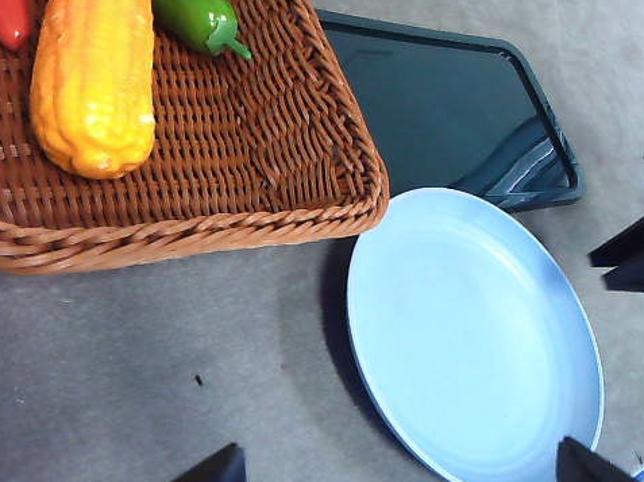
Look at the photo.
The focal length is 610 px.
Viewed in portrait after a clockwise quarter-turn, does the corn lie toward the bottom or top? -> Top.
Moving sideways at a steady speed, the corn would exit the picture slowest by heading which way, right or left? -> Right.
